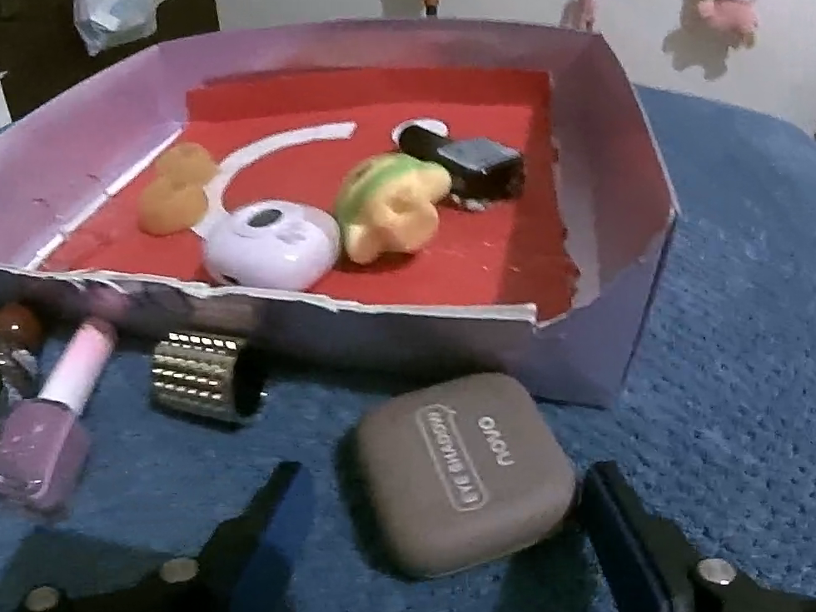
### A box must be placed so both the pink nail polish and the studded silver cylinder near (198, 386) are to its right in the image. Which one should it sit just beside, the pink nail polish or the studded silver cylinder near (198, 386)?
the pink nail polish

### Which direction, left or right as seen in the image, should the pink nail polish be nudged to get it closer to the studded silver cylinder near (198, 386)?
right

